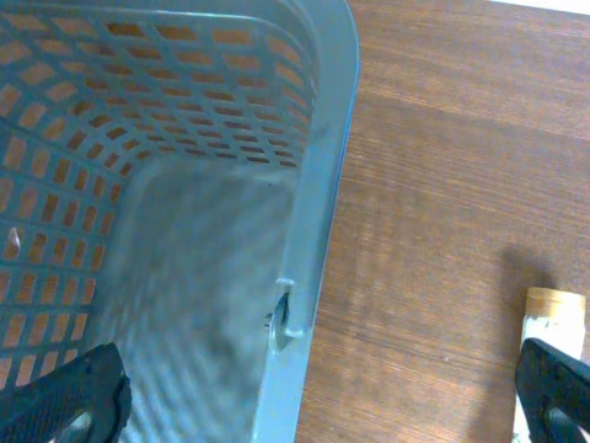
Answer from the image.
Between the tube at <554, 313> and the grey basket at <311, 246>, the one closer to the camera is the grey basket.
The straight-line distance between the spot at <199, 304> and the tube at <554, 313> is 0.338 meters.
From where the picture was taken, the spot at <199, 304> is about 0.410 meters away.
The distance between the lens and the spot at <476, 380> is 0.379 meters.
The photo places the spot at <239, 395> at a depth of 0.385 meters.
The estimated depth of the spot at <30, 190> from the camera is 0.341 meters.
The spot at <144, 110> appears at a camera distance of 0.351 meters.
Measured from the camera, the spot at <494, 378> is 0.376 meters away.
